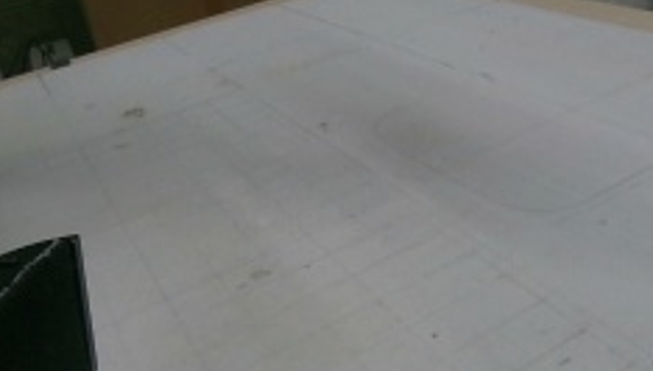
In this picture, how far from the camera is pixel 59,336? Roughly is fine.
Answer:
3 inches
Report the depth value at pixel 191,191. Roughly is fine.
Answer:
13 inches
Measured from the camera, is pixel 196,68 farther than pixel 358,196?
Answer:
yes
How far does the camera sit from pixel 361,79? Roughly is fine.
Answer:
17 inches
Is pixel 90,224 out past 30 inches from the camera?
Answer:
no
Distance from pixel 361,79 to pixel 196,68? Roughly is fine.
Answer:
6 inches
